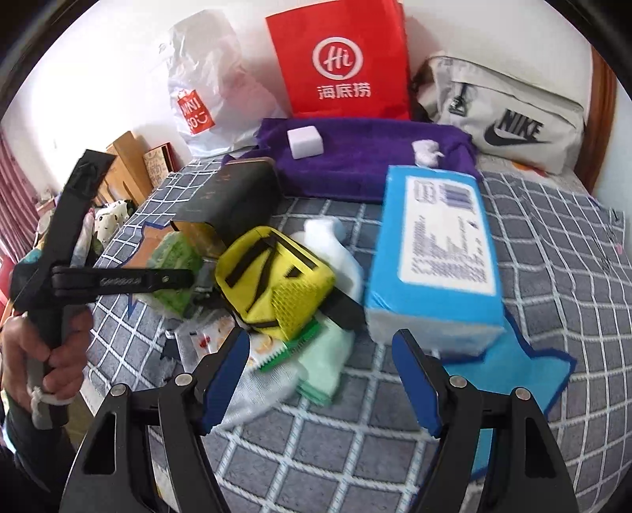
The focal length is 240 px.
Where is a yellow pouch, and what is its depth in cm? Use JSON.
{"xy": [281, 294], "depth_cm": 15.6}
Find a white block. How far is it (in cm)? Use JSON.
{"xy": [306, 141], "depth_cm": 34.3}
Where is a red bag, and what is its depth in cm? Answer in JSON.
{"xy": [328, 73], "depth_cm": 32.5}
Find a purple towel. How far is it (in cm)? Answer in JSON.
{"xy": [360, 148], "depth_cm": 35.7}
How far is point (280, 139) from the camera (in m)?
0.397
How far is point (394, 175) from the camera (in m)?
0.205
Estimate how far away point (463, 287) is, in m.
0.127
